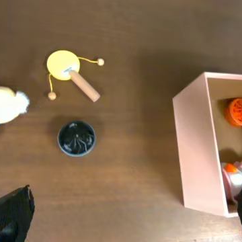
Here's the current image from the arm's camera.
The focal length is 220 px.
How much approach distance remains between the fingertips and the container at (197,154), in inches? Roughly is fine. 8 inches
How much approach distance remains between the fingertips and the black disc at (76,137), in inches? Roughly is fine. 8 inches
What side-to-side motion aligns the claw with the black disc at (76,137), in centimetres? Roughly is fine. left: 9 centimetres
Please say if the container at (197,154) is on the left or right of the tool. right
